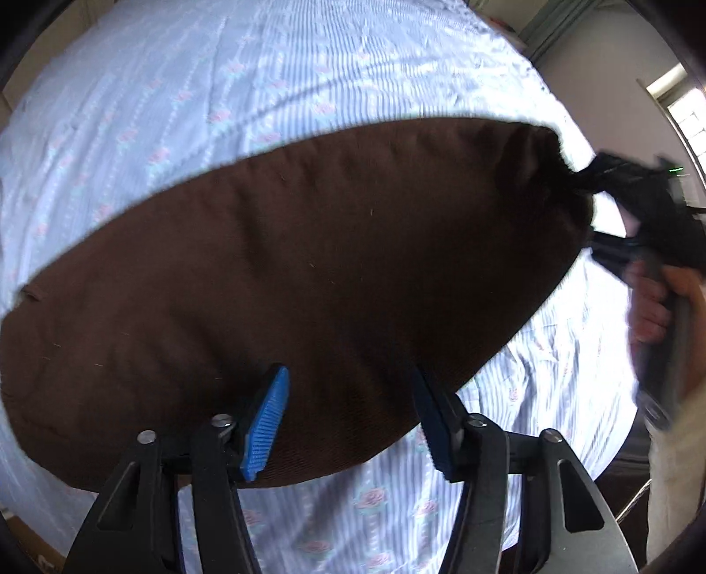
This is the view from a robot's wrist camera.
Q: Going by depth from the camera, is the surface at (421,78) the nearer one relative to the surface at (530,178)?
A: No.
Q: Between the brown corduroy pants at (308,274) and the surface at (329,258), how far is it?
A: 0.015m.
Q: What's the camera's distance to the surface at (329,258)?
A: 0.156m.
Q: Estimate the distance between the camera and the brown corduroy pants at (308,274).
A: 0.153m.
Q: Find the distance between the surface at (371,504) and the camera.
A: 0.170m.
